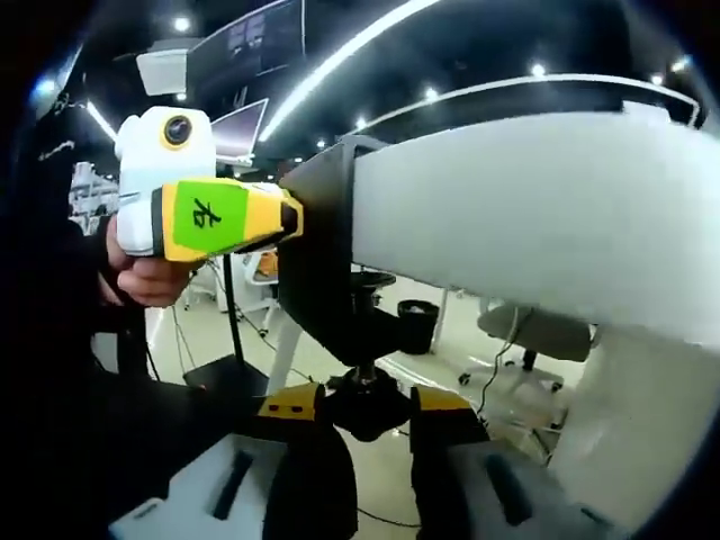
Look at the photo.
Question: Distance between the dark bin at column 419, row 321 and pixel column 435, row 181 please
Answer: A string stretched from the dark bin at column 419, row 321 to pixel column 435, row 181 would measure 136 centimetres.

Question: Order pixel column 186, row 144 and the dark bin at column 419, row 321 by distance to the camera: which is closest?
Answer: Out of pixel column 186, row 144 and the dark bin at column 419, row 321, closest to the camera is pixel column 186, row 144.

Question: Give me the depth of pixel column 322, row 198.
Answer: Relative to the camera, pixel column 322, row 198 sits at a depth of 6 centimetres.

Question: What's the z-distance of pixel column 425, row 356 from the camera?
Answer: In camera coordinates, pixel column 425, row 356 has a depth of 134 centimetres.

